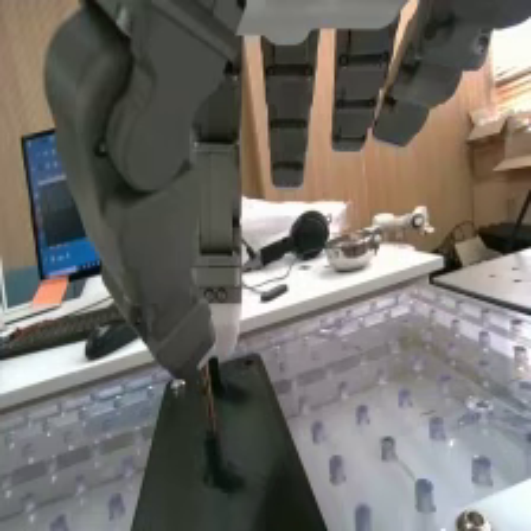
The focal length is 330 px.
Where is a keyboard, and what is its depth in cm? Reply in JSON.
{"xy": [69, 328], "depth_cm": 72.6}
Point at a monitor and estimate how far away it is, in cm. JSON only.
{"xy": [62, 245], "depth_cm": 88.2}
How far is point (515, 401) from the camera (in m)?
0.148
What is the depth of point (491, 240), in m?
2.122
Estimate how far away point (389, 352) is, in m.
0.215
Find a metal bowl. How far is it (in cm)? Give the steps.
Location: (352, 252)
Endpoints: (327, 258), (377, 245)
Size in pixels = √((377 - 327)² + (258 - 245)²) = 52 px
Real size ≈ 11.4 cm
Depth = focal length · real size / size in pixels = 330 · 11.4 / 52 = 72.3 cm
